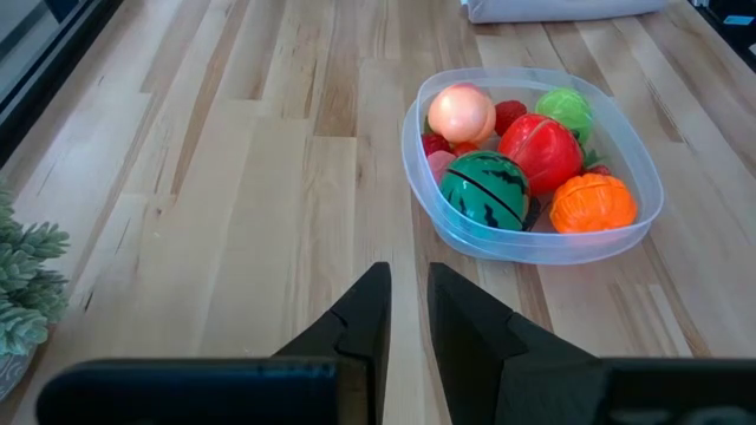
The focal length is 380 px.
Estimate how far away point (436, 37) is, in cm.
43.0
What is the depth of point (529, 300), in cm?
25.7
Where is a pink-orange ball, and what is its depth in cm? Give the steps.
Position in the image: (463, 111)
Edge pixels: (429, 114), (494, 114)
Apparent size = 494 − 429 = 65 px
Actual size ≈ 5.0 cm
Distance = focal length × actual size ÷ apparent size = 380 × 5.0 ÷ 65 = 29.2 cm
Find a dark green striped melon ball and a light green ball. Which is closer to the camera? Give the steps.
Dark green striped melon ball: at (484, 183), depth ≈ 24.0 cm
Light green ball: at (562, 105), depth ≈ 29.3 cm
Depths: 24.0 < 29.3
Answer: dark green striped melon ball
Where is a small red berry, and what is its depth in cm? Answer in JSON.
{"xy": [510, 110], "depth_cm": 31.5}
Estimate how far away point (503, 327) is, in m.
0.07
